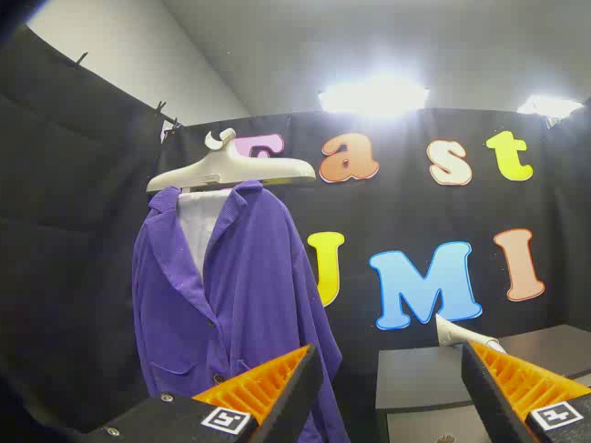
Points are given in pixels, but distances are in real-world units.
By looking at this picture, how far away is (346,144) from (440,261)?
0.641 meters

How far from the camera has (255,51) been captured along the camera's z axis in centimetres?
262.2

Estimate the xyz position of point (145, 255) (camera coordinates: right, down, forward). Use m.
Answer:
(-0.308, 0.073, 0.543)

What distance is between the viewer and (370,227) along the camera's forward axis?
1021mm

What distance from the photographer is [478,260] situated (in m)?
0.879

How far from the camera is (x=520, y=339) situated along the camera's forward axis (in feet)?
1.633

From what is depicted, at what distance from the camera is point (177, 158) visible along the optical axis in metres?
1.354

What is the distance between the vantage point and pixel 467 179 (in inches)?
39.15

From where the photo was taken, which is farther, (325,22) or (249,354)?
(325,22)

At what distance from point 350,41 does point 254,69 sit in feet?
3.661

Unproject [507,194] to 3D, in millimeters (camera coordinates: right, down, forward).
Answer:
(802, -126, 932)

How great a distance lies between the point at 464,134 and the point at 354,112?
1.616 ft

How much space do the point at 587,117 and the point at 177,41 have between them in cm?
305.0

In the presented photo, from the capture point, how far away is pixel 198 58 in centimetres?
251.3

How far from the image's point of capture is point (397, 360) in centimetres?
54.0

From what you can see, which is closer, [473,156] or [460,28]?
[473,156]
